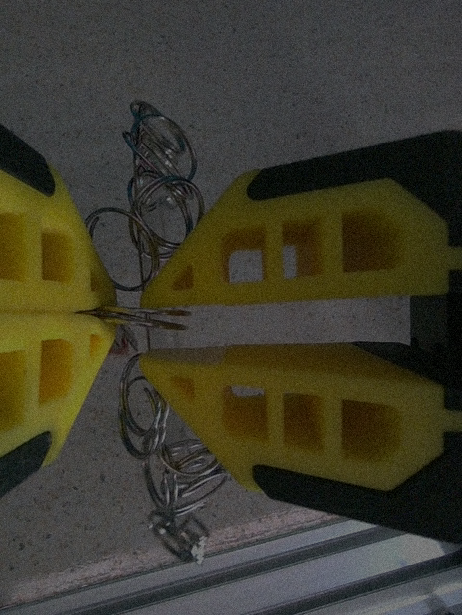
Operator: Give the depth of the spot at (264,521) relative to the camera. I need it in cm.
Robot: In camera coordinates, the spot at (264,521) has a depth of 26.4cm.
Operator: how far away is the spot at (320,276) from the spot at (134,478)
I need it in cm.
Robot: Going straight from the spot at (134,478) to the spot at (320,276) covers 24.6cm.
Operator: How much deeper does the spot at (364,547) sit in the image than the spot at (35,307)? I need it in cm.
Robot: The difference in camera distance, the spot at (364,547) minus the spot at (35,307), is 20.7cm.
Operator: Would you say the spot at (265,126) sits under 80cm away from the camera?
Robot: Yep
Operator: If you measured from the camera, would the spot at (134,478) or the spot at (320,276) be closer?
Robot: Of the two, the spot at (134,478) and the spot at (320,276), the one nearest the camera is the spot at (320,276).
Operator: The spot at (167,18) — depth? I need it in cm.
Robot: The spot at (167,18) is at a depth of 36.7cm.
